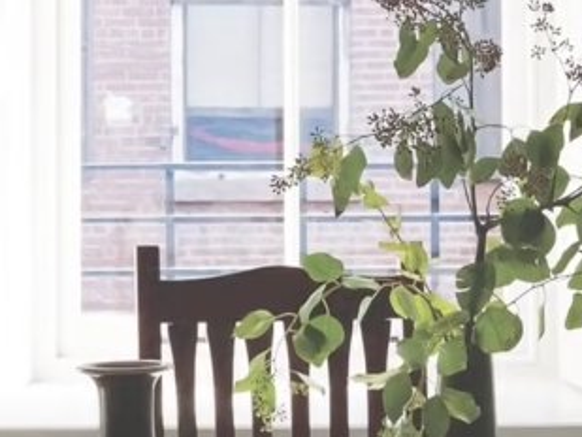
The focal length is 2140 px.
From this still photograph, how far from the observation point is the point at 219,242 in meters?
3.88

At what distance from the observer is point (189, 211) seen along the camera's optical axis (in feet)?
12.7

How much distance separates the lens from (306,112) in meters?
3.91

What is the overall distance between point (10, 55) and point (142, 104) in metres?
0.35

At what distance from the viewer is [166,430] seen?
327 centimetres

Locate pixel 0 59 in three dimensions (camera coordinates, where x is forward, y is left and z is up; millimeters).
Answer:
(3487, 474, 260)

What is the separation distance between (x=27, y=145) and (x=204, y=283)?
0.98 metres

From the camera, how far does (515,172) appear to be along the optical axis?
1.74 meters

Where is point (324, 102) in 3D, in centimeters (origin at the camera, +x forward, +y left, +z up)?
(390, -6, 21)

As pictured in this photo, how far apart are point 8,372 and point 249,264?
54cm

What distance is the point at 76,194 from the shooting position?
387cm

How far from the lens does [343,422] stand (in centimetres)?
290

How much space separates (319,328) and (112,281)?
2.07 metres

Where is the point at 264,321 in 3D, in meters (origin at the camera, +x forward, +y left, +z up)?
(1.87, 0.02, -0.09)

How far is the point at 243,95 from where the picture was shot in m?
3.89

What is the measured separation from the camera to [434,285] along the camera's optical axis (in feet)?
12.7
